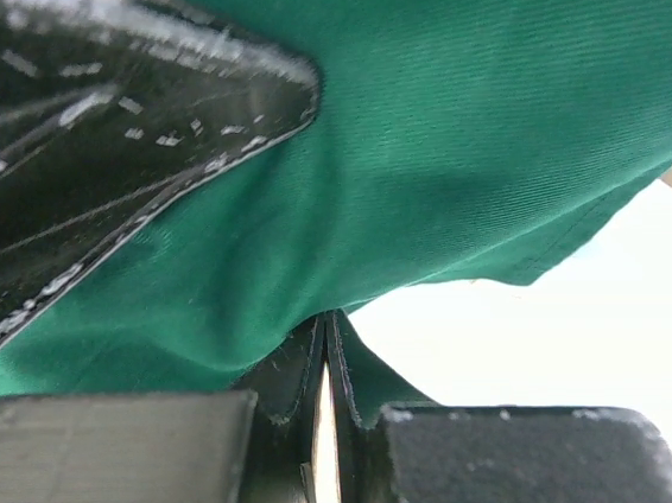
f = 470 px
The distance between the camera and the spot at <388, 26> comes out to 71mm.
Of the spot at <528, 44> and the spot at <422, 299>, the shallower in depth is the spot at <528, 44>.
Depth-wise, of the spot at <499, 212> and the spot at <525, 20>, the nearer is the spot at <525, 20>.
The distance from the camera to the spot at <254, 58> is 67mm.
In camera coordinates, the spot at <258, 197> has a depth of 96mm.
